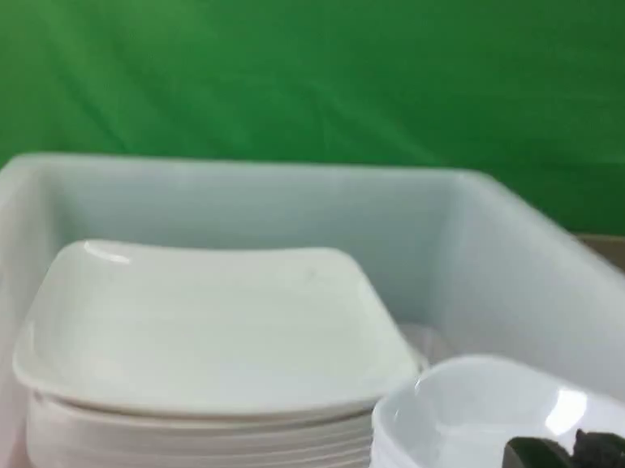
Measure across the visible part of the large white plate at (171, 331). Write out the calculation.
Physical size: about 24.5 cm
Edge pixels: (25, 324), (403, 338)
Apparent size = sqrt((403 - 25)^2 + (338 - 324)^2) = 378 px
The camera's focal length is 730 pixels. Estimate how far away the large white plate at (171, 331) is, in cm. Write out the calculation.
Depth = focal length * physical size / apparent size = 730 * 24.5 / 378 = 47.3 cm
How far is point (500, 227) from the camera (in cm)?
56.7
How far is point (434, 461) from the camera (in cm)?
36.4
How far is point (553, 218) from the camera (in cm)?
68.3
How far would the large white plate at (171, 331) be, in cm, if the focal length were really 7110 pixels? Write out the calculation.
Depth = focal length * physical size / apparent size = 7110 * 24.5 / 378 = 460.8 cm
